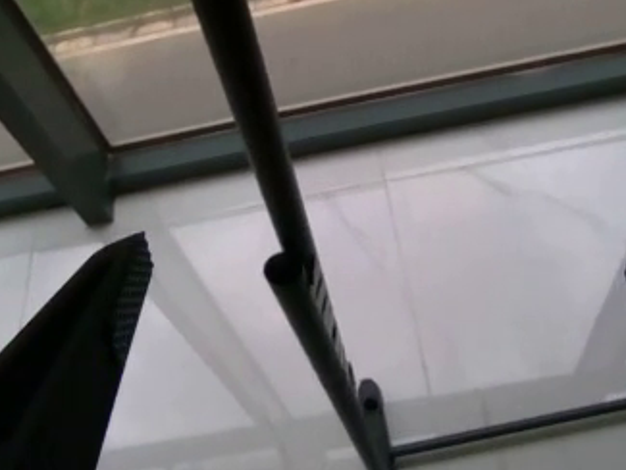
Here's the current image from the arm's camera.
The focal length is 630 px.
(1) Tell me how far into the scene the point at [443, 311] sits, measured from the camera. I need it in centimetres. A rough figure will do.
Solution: Looks like 112 cm.
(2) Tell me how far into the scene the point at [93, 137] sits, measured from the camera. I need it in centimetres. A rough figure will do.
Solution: Looks like 131 cm.
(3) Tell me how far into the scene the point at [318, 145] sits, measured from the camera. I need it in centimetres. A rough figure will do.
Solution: Looks like 133 cm.
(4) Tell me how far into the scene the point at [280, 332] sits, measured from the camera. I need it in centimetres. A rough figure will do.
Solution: Looks like 114 cm.
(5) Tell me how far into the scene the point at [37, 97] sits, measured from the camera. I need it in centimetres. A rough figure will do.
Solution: Looks like 114 cm.
